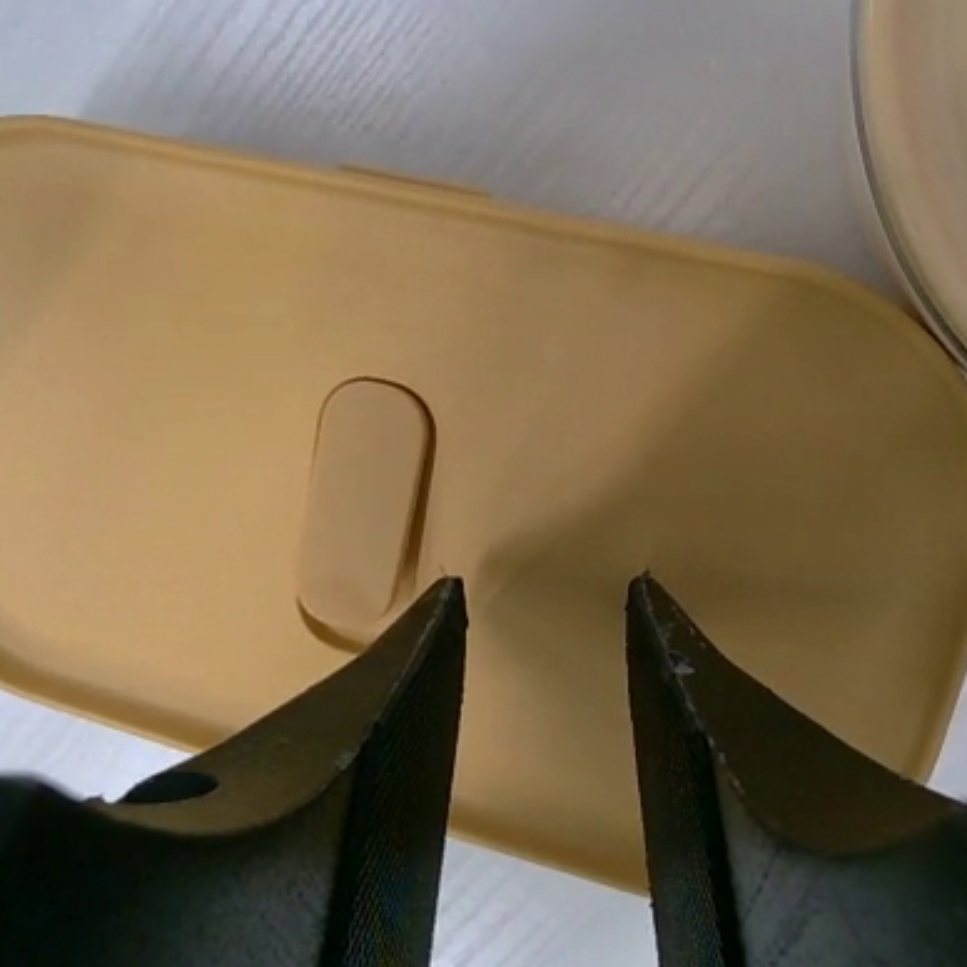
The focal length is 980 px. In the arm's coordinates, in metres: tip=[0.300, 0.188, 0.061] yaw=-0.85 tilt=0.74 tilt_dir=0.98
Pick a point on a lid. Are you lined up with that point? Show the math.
Lid: at (203, 402)
Spot straight below the gripper: (545, 589)
Offset right in the picture ≈ -0.058 m
Offset up in the picture ≈ 0.027 m
Picture right, in the arm's axes = (cos(yaw), sin(yaw)) = (cos(-0.85), sin(-0.85)) = (0.660, -0.751)
Picture up, in the arm's axes = (-sin(yaw), cos(yaw)) = (0.751, 0.660)
Move = offset right × picture right + offset up × picture up = -0.058 × (0.660, -0.751) + 0.027 × (0.751, 0.660) = (-0.018, 0.061) m
New position = tip + move = (0.300, 0.188) + (-0.018, 0.061) = (0.282, 0.249) m
Distance to move = √((-0.018)² + 0.061²) = 0.064 m
Lined up (within 0.02 m)? 0.064 ≥ 0.02, so no
